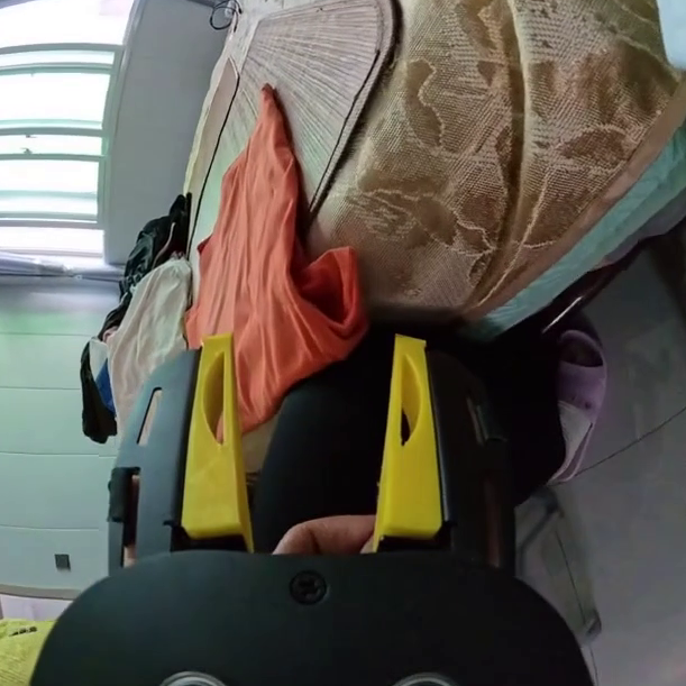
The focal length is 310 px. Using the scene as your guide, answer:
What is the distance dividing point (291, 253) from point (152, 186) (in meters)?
2.729

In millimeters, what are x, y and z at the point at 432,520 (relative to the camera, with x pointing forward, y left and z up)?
(62, -20, -39)

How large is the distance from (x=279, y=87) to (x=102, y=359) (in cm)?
106.8

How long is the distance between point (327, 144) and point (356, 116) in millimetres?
41

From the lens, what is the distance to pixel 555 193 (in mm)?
132

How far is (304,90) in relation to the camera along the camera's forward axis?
0.834 feet

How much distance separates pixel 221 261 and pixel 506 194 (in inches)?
17.82

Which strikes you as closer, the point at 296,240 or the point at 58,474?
the point at 296,240

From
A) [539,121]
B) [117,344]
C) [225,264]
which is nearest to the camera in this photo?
[539,121]

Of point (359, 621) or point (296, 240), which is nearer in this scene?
point (359, 621)

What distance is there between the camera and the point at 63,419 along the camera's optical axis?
188.7cm

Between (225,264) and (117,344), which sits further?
(117,344)

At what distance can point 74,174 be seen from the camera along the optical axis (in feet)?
5.973

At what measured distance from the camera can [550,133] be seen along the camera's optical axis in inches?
4.39

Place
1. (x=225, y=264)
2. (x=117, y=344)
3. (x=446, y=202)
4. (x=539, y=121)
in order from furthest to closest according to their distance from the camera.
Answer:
(x=117, y=344)
(x=225, y=264)
(x=446, y=202)
(x=539, y=121)

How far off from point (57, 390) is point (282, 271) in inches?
117.38

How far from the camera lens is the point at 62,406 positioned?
6.317ft

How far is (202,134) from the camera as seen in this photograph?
3.851 ft

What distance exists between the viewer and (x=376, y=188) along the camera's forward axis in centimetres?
17.9

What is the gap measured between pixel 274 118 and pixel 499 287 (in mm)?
290

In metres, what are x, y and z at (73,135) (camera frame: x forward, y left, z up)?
(1.550, 2.062, 1.662)

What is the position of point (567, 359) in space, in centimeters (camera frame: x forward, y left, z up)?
(53.7, -44.8, -3.0)

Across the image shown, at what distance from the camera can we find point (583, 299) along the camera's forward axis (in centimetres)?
49.7
